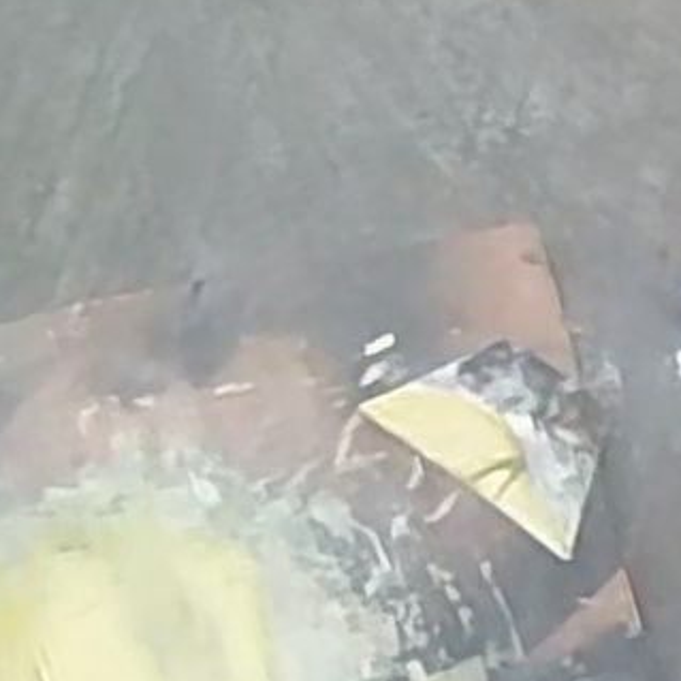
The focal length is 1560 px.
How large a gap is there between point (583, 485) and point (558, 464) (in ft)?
0.06

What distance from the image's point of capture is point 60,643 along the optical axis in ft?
2.65

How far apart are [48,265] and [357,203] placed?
18.2 cm

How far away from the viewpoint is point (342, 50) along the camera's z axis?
3.284ft

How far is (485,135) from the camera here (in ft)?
3.13

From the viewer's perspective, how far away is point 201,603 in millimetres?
810

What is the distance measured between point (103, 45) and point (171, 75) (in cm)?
5.2

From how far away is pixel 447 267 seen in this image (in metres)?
0.89

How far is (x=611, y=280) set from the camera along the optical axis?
88.7cm

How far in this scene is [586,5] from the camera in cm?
99.1

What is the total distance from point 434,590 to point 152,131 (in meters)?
0.35

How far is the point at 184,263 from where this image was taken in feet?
3.01

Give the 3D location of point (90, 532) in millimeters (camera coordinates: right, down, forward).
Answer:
(-131, 102, 838)

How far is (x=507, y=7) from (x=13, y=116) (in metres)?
0.31

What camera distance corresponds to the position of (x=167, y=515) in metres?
0.84

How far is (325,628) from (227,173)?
0.30m

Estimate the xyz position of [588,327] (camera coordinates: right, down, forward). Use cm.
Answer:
(13.9, -0.7, 87.0)

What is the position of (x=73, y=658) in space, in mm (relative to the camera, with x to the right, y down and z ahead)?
(-135, 162, 803)
